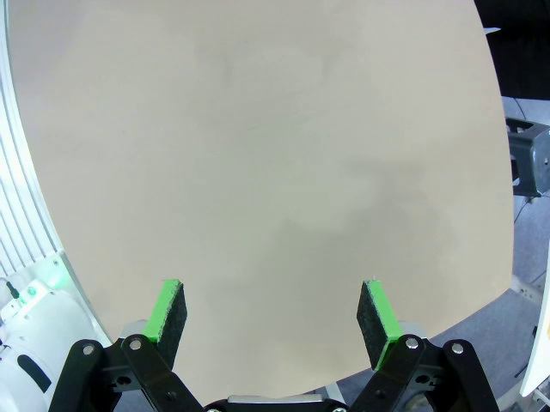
the point at column 368, row 214 depth from viewpoint: 0.336 m
the point at column 116, row 190 range from camera: 0.290 m
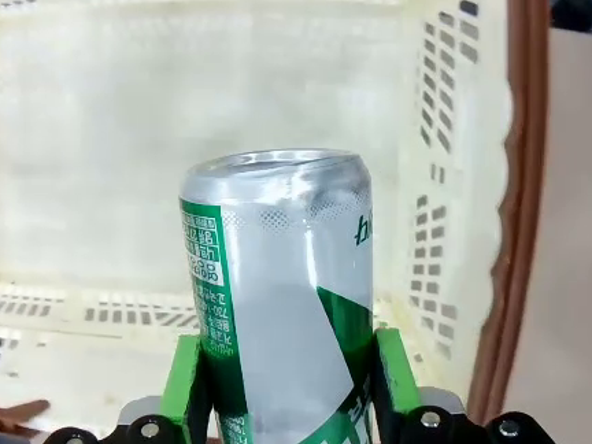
the point at column 187, row 352 depth from viewpoint: 0.134 m
the point at column 104, row 244 range from camera: 0.398 m
